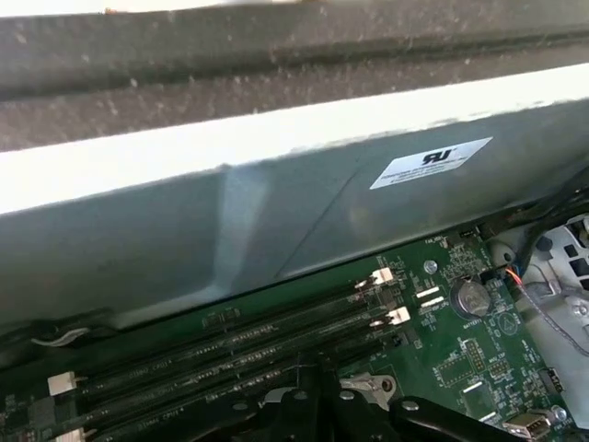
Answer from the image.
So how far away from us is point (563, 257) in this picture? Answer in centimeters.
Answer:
24.2 cm.
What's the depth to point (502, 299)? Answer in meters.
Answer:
0.211 m.
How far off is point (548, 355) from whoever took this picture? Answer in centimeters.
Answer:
21.9 cm.
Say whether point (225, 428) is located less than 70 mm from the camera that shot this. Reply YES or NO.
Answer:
NO.
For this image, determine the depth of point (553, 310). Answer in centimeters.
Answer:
23.4 cm.
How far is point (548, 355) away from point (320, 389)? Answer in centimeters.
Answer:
18.3 cm.
